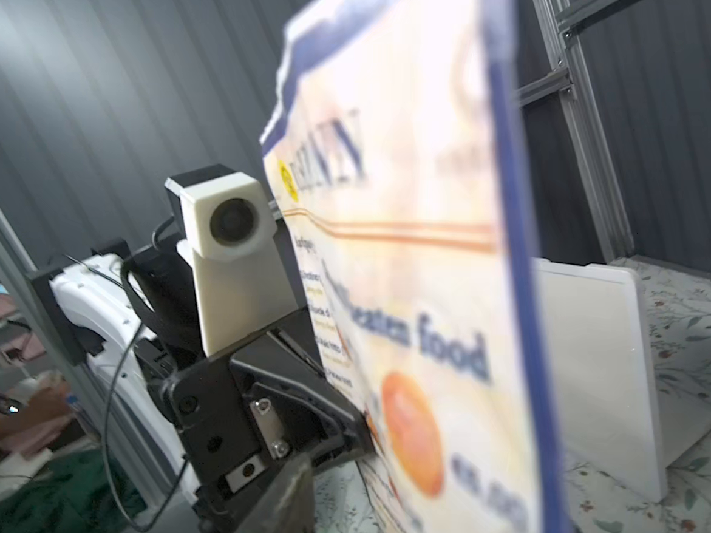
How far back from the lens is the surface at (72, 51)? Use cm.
67.2cm
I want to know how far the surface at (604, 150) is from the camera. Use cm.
74.6cm
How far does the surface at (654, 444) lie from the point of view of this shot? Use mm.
350mm
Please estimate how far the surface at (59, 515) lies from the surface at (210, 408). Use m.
0.767m
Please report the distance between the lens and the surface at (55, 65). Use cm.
67.5cm
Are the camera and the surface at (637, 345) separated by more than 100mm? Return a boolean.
true
